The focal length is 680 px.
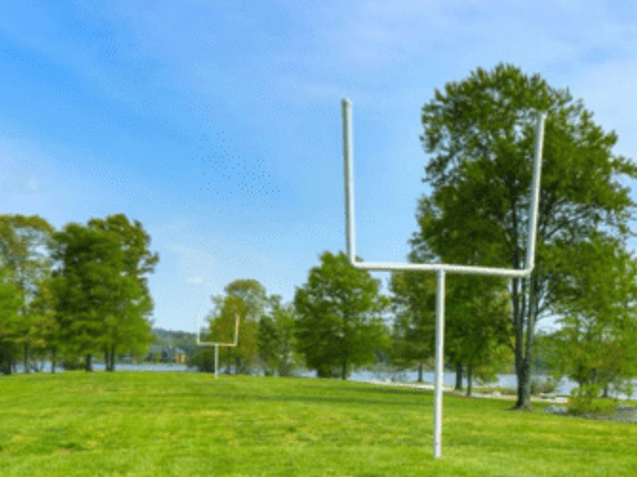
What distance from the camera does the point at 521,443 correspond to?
1339 cm

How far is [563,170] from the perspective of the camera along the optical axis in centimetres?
2733

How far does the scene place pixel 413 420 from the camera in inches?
699

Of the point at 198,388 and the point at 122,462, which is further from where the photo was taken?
the point at 198,388

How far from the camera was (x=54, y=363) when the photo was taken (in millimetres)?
63576

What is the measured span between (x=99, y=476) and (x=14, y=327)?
41240 millimetres

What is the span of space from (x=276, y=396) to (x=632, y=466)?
1886 cm

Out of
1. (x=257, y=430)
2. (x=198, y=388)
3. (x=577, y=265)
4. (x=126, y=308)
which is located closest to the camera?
(x=257, y=430)

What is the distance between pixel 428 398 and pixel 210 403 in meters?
12.6

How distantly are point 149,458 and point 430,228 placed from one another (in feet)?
66.8

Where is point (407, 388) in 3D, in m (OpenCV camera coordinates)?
(5.64, 9.45, 41.87)

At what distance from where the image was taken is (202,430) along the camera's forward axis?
1569cm

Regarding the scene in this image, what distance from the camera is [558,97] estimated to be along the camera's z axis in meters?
29.3

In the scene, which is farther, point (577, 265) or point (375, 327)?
point (375, 327)

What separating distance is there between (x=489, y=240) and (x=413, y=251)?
7267 millimetres

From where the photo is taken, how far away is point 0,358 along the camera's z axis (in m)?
57.7

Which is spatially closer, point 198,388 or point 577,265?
point 577,265

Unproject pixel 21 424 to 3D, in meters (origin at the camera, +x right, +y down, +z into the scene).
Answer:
(-6.54, 4.30, 16.30)

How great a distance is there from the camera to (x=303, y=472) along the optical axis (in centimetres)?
988

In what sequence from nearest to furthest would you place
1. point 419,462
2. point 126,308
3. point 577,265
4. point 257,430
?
point 419,462 → point 257,430 → point 577,265 → point 126,308

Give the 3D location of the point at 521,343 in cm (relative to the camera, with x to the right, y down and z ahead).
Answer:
(847, 432, 2725)

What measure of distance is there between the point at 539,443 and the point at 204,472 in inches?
280

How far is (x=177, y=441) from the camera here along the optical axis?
13790mm
